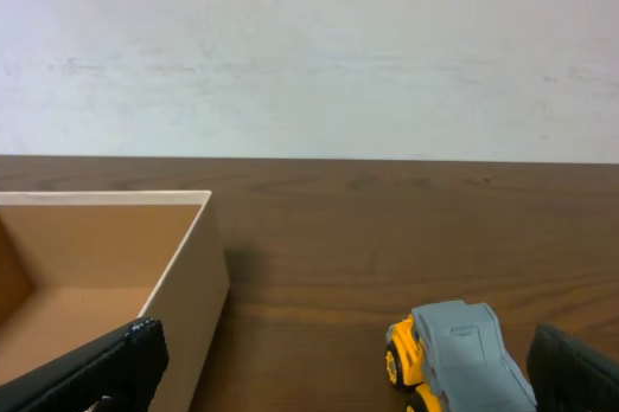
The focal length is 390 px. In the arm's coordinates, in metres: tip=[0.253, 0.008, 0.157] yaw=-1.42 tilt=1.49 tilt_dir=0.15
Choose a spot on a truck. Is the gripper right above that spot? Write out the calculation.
Truck: pixel (452, 366)
Going straight down, the gripper lands: below the image
Error right in the image ≈ 0.055 m
Error up in the image ≈ 0.076 m
Image right, in the arm's axes = (cos(yaw), sin(yaw)) = (cos(-1.42), sin(-1.42)) = (0.150, -0.989)
Image up, in the arm's axes = (-sin(yaw), cos(yaw)) = (0.989, 0.150)
Move = error right × image right + error up × image up = 0.055 × (0.150, -0.989) + 0.076 × (0.989, 0.150) = (0.083, -0.043) m
Goal = tip + move = (0.253, 0.008) + (0.083, -0.043) = (0.336, -0.035) m
Length of the move = √(0.083² + (-0.043)²) = 0.093 m
Lined up (within 0.02 m)? 0.093 ≥ 0.02, so no
